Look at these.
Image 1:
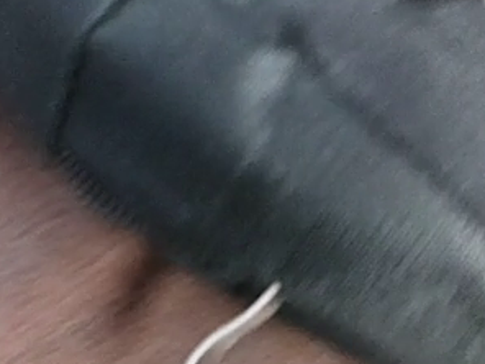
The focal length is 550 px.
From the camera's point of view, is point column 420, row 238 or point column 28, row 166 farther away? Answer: Looks like point column 28, row 166.
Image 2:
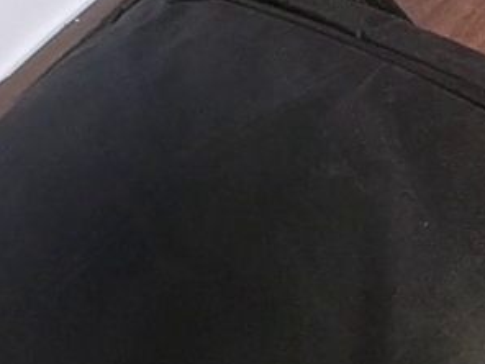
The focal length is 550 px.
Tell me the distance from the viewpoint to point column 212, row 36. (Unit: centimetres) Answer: 27.3 cm or so.
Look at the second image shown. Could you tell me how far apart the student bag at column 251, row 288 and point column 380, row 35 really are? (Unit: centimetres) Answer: The distance is about 13.2 cm.
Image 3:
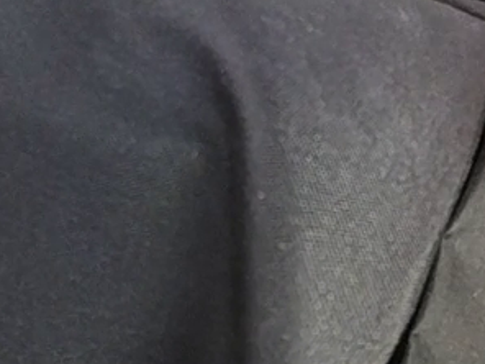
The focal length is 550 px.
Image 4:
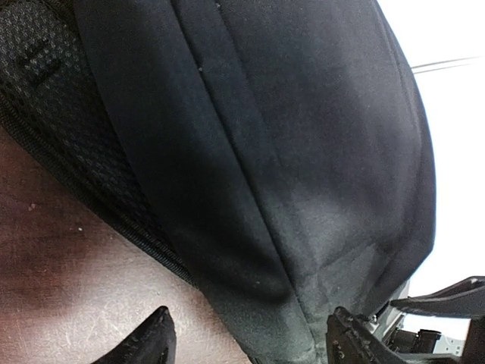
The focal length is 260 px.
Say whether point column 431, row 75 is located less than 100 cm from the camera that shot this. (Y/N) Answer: Y.
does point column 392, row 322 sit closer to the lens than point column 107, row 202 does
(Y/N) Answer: N.
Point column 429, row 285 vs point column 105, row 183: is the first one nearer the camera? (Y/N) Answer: N.
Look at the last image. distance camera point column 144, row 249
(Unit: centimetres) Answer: 12.9 cm.
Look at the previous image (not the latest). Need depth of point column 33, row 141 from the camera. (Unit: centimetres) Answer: Roughly 13.7 cm.
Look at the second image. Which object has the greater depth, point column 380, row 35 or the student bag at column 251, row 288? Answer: Point column 380, row 35 is deeper.
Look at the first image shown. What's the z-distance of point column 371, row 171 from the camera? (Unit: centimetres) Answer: Depth: 9.7 cm.
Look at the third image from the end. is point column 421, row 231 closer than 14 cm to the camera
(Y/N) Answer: N.
